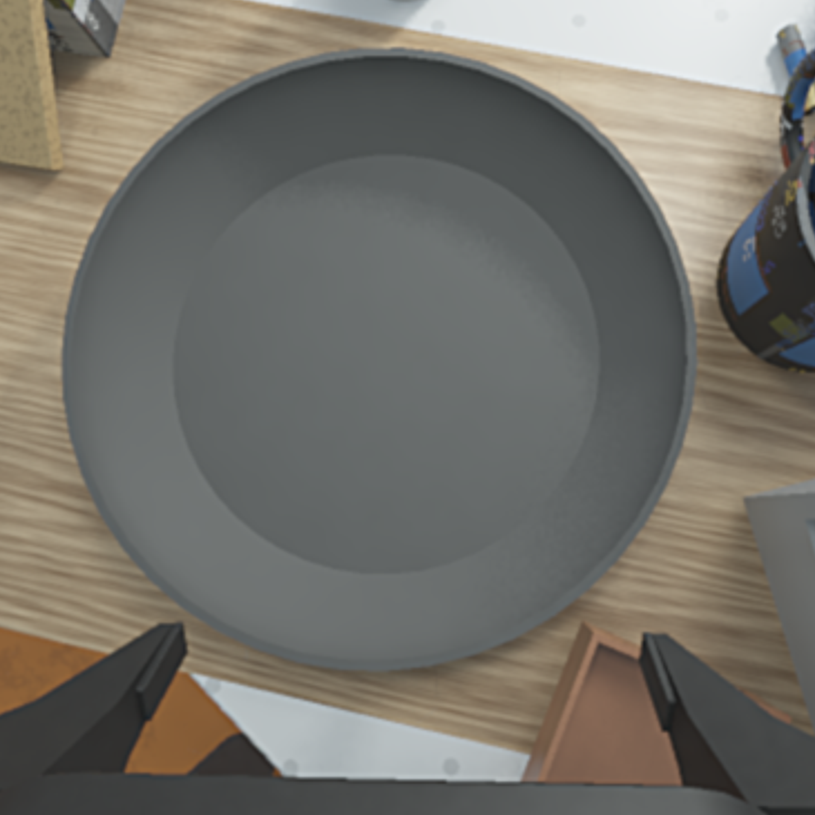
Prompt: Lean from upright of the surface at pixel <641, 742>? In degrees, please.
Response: 90°

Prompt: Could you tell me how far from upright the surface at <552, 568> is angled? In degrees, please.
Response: 46°

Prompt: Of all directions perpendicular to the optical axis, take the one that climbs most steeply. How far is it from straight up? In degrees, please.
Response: 79°

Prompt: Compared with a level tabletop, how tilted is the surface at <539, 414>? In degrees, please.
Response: 0°

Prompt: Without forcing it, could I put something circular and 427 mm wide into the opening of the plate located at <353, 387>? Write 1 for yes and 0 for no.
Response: 0

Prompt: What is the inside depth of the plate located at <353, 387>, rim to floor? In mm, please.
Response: 30 mm

